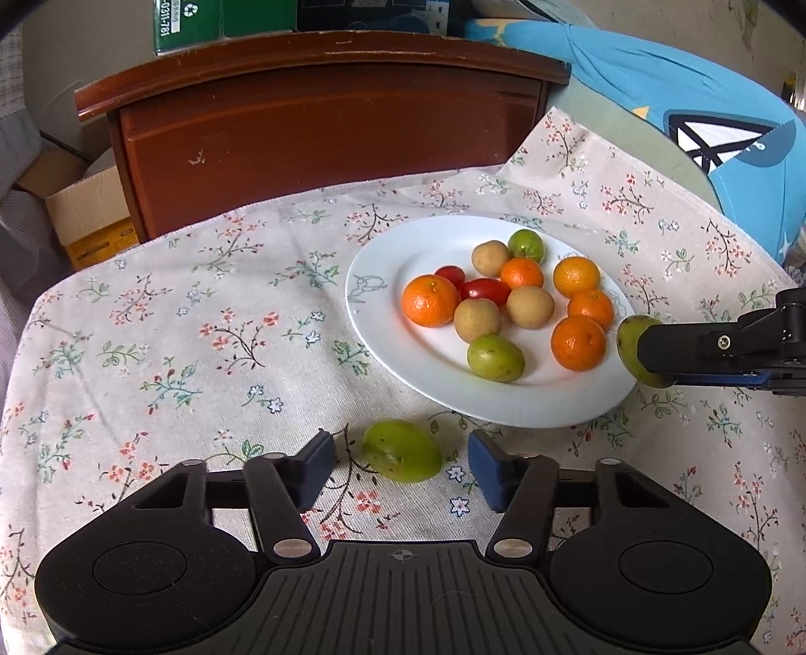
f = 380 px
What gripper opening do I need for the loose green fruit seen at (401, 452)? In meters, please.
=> I'd put it at 0.035 meters.
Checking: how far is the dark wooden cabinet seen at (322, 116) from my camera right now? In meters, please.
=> Estimated at 0.279 meters.
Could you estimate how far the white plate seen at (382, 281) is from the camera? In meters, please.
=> 0.242 meters, roughly.
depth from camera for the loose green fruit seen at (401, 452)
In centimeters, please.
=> Its depth is about 15.2 centimeters.
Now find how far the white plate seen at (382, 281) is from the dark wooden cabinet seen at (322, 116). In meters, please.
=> roughly 0.173 meters
